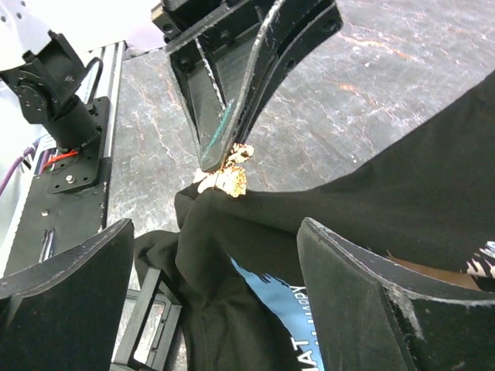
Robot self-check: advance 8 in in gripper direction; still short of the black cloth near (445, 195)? No
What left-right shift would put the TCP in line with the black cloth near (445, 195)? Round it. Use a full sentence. Seen from the wrist camera, the black cloth near (445, 195) is offset from the fingertips by 21 cm to the right.
